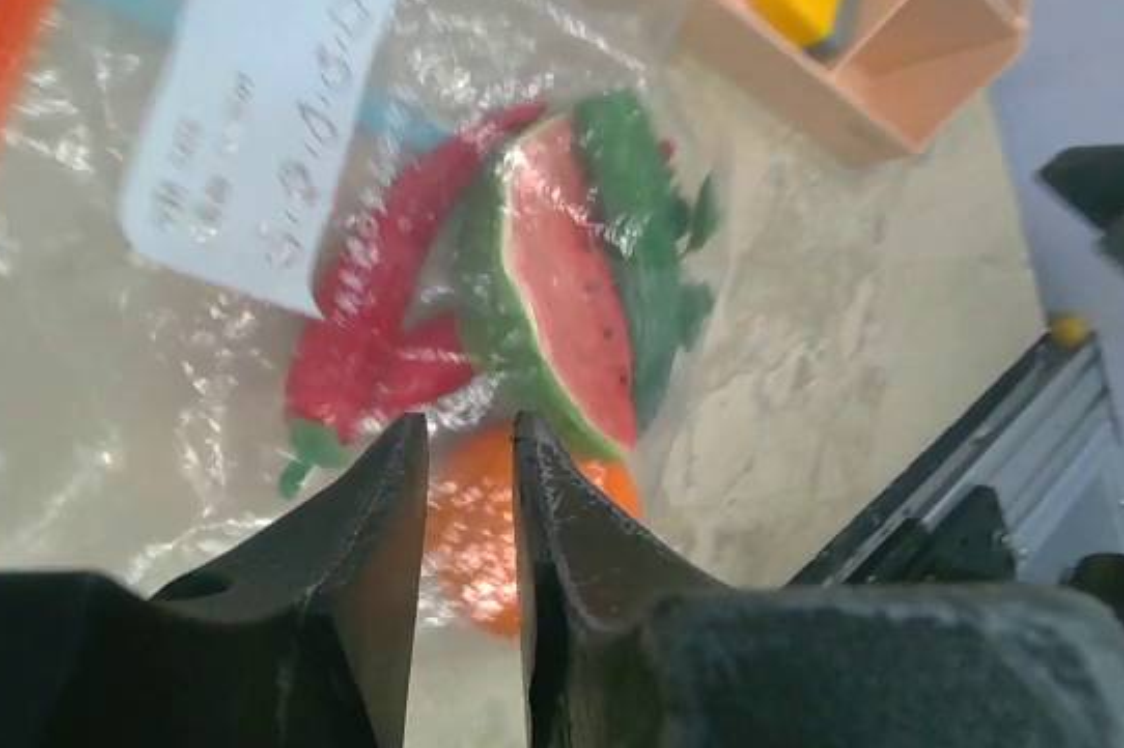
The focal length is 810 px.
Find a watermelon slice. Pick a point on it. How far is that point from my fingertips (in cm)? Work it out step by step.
Where the fingertips would meet: pixel (469, 429), depth ≈ 14.8 cm
Watermelon slice: pixel (542, 322), depth ≈ 26.3 cm
Ahead = object depth - fingertip depth = 26.3 - 14.8 = 11.5 cm
Right of the fingertips ≈ 1.7 cm
Down from the fingertips ≈ -1.5 cm
Distance = √(ahead² + right² + down²) = √(11.5² + 1.7² + (-1.5)²) = 11.7 cm
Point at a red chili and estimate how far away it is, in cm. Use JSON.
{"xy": [368, 284], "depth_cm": 27.7}
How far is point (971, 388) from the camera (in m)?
0.540
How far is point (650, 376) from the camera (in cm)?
30.3
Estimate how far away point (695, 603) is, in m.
0.033
